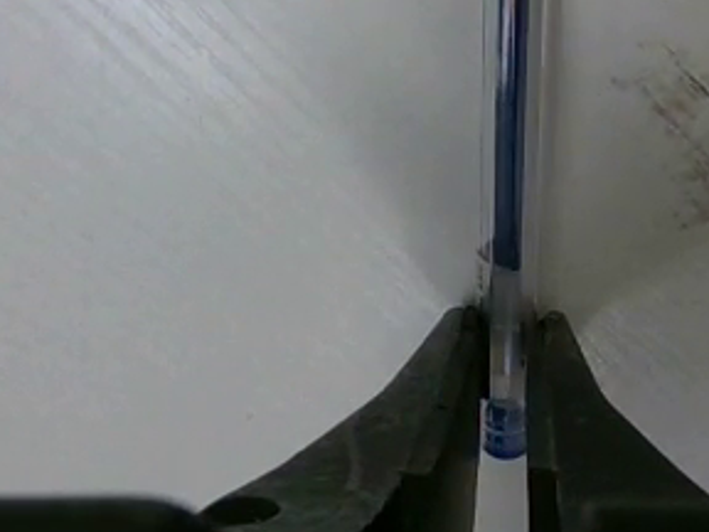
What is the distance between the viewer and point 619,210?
0.13m

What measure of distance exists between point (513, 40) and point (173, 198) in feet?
0.18

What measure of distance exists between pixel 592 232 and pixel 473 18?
3.5 centimetres

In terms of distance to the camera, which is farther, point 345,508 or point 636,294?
point 636,294

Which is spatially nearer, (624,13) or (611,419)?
(611,419)

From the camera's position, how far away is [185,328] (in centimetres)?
15.9

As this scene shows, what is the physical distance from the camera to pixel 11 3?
0.14m

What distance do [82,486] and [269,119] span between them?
83 millimetres

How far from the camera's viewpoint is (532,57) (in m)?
0.12

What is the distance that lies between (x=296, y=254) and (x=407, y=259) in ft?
0.05

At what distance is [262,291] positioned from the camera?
15.2cm

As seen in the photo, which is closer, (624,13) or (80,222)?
(624,13)

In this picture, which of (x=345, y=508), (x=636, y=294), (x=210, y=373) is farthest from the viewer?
(x=210, y=373)

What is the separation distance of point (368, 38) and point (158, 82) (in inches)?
1.18

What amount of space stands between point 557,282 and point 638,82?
33 mm

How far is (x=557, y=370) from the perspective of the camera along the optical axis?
0.11m

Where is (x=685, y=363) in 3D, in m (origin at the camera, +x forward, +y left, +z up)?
(0.144, -0.051, -0.015)

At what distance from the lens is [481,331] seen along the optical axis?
138 mm

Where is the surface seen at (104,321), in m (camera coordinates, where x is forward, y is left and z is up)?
(0.162, 0.038, -0.008)

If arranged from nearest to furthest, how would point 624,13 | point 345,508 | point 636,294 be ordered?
1. point 345,508
2. point 624,13
3. point 636,294

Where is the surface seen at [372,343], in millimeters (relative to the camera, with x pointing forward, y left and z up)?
(153, -3, -12)

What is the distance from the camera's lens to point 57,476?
0.18 m

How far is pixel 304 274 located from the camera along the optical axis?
149 millimetres
